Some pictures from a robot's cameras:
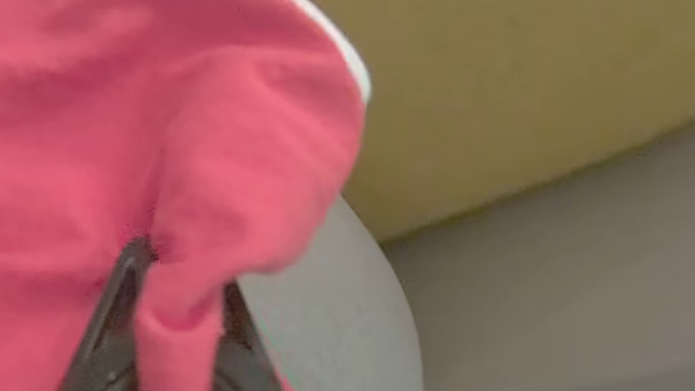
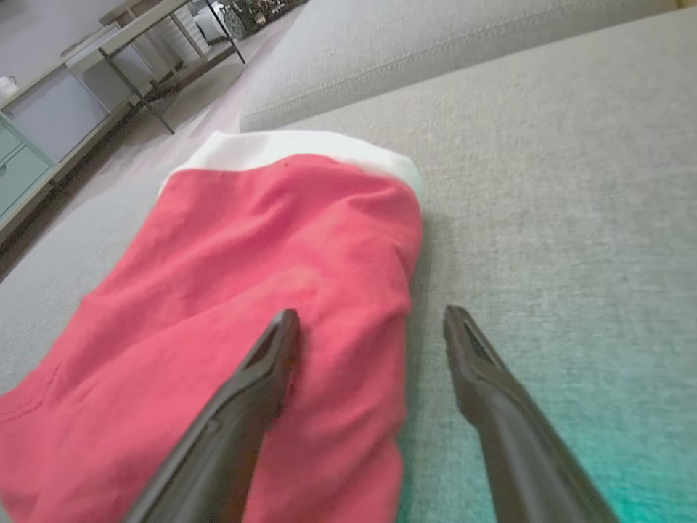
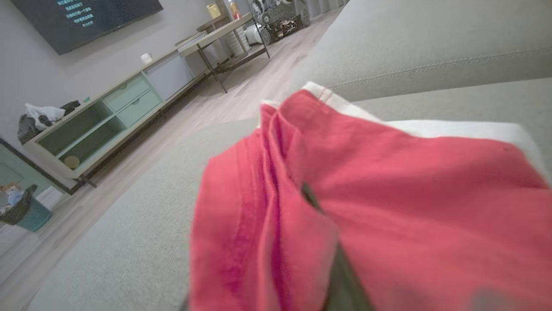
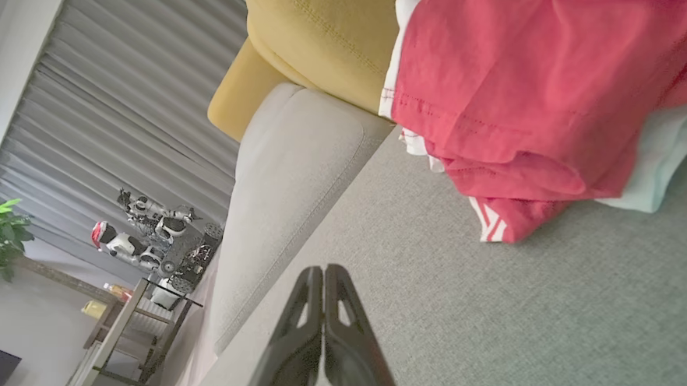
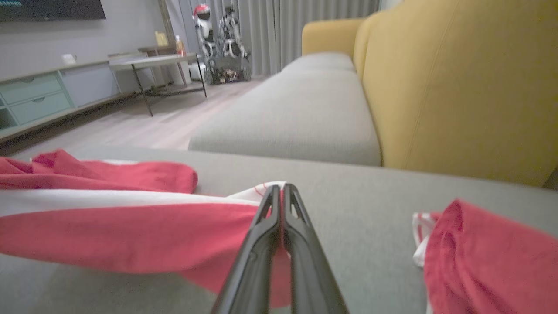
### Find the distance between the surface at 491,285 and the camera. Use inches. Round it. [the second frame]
5 inches

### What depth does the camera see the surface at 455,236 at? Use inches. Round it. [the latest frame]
7 inches

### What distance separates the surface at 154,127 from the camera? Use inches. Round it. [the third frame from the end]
86 inches

